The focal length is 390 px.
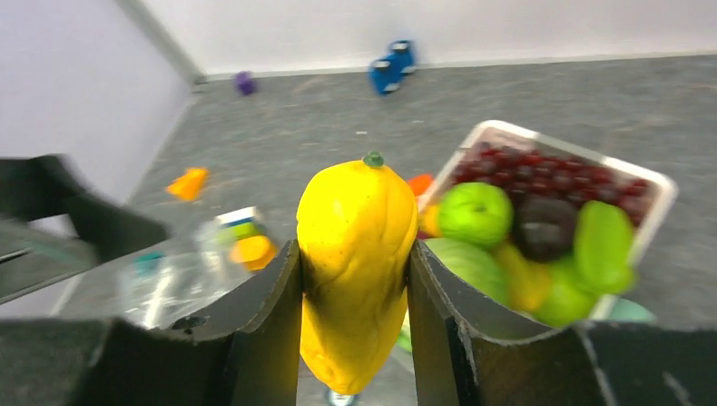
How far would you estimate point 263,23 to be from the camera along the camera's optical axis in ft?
2.528

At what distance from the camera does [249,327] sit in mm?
71

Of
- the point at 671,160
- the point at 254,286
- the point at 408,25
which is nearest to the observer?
the point at 254,286

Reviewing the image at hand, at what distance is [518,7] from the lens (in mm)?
580

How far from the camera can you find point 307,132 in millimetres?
714

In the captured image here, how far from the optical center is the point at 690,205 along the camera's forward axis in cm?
43.3

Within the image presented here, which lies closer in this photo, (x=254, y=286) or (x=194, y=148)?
(x=254, y=286)

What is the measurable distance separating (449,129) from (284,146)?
11.68 inches

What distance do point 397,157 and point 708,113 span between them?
40.0 centimetres

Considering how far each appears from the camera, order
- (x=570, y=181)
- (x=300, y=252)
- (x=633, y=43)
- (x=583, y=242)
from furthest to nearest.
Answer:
(x=633, y=43), (x=570, y=181), (x=583, y=242), (x=300, y=252)

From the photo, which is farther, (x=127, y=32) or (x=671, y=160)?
(x=127, y=32)

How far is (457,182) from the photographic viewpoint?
1.431 feet

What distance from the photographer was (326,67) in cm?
79.8

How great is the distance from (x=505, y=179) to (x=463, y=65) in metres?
0.333

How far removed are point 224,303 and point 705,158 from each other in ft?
1.892

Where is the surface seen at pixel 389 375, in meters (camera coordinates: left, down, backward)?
(-0.036, 0.198, -0.449)

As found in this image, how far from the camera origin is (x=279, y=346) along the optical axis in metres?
0.087

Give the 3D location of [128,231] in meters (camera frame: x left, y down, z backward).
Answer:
(0.188, 0.023, -0.320)

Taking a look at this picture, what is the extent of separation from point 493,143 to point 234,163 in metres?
0.472

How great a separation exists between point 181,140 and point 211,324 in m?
0.858

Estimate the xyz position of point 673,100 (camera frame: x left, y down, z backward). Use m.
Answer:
(-0.413, -0.134, -0.505)

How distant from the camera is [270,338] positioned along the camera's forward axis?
78 mm

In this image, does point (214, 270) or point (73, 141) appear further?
point (73, 141)
